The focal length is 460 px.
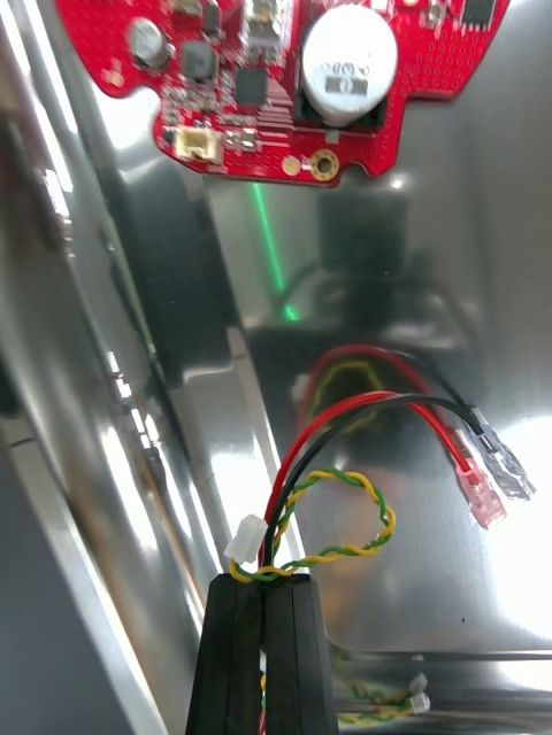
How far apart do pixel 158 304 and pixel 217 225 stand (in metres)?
0.027

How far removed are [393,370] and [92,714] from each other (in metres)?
0.188

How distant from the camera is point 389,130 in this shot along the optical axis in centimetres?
9.2

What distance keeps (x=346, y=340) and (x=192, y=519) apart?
0.239 ft

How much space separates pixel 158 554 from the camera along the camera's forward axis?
0.447 ft

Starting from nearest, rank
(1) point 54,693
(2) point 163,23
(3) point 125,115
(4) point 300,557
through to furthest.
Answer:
(2) point 163,23 < (3) point 125,115 < (4) point 300,557 < (1) point 54,693

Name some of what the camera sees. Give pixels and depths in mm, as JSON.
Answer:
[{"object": "round red circuit board", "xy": [276, 80], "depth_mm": 89}]

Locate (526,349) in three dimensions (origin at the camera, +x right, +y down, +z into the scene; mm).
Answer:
(61, -4, 106)

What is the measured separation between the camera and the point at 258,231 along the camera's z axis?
110 mm

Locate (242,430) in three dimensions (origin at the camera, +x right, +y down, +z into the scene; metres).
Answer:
(-0.007, 0.018, 0.128)

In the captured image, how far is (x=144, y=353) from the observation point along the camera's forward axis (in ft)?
0.413

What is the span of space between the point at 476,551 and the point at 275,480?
6.0 cm

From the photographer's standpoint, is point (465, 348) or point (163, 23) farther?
point (465, 348)

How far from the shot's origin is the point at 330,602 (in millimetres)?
141

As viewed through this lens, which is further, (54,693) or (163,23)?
(54,693)

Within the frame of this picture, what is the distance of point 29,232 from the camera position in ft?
0.388

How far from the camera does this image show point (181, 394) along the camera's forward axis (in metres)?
0.128

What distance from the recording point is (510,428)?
11.3cm
